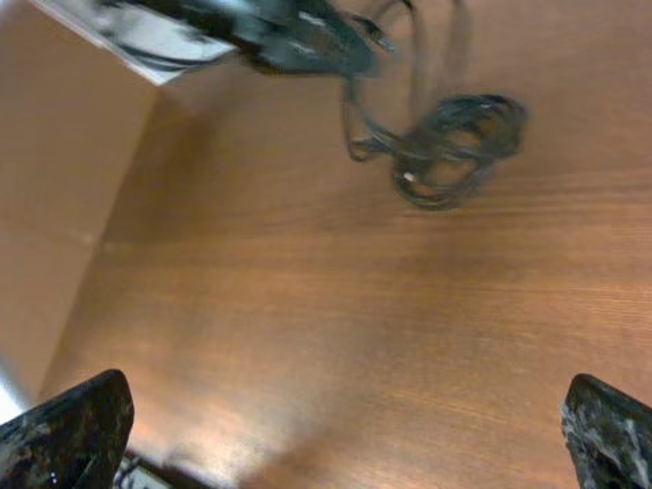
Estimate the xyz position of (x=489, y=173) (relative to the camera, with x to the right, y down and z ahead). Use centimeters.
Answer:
(15.8, -6.9, 41.7)

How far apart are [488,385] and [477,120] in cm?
26.3

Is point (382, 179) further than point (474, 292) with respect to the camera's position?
Yes

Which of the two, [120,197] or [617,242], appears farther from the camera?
[120,197]

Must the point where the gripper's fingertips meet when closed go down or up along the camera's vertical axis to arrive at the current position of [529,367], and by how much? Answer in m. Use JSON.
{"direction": "down", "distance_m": 0.060}

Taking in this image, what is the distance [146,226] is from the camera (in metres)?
0.865

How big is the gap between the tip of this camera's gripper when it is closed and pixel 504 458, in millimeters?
290

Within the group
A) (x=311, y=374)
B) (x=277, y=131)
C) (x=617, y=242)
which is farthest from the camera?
(x=277, y=131)

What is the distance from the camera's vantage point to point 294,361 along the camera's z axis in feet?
1.618

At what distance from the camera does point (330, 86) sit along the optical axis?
64.1 cm

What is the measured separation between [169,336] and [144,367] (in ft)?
0.219

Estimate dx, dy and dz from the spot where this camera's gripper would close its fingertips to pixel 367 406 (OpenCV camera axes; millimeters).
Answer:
(35, 118, 318)

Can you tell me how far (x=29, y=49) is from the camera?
897 mm

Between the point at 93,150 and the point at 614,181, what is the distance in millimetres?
990

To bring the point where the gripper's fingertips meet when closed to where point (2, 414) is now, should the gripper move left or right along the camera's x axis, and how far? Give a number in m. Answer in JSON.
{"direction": "left", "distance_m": 0.234}

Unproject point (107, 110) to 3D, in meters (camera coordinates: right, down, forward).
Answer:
(-0.486, -0.300, 1.003)

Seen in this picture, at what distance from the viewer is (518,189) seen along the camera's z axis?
0.391 m

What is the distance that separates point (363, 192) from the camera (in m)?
0.518

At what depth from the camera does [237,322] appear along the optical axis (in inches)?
22.91

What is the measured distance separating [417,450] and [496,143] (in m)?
0.292

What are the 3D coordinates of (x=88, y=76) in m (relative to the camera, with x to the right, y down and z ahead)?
(-0.515, -0.366, 0.977)

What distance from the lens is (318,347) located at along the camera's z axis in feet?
1.564

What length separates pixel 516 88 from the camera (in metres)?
0.431

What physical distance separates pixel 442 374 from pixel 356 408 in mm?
94

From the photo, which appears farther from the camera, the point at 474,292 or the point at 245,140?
the point at 245,140

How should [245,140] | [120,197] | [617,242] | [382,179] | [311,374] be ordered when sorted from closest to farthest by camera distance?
[617,242] → [311,374] → [382,179] → [245,140] → [120,197]

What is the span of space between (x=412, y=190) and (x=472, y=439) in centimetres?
24.9
